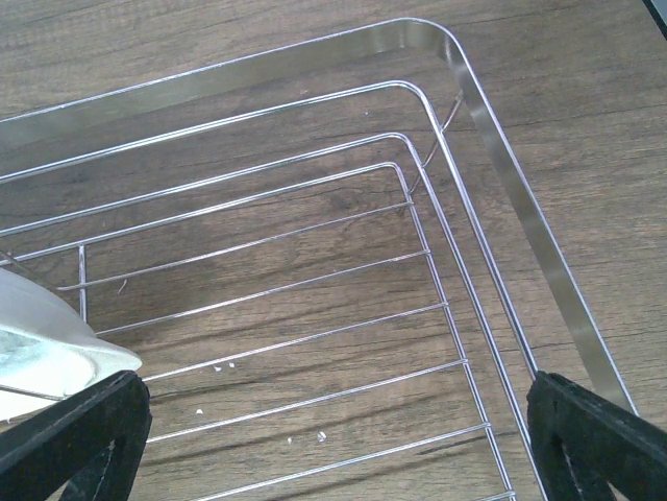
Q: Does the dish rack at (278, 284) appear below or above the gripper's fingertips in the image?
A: above
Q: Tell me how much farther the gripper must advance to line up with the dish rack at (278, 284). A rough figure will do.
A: 14 cm
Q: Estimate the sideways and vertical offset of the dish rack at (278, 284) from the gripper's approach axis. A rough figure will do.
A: left by 4 cm, down by 5 cm
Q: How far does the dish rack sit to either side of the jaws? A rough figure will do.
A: left by 4 cm
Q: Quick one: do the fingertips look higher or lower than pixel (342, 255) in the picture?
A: lower
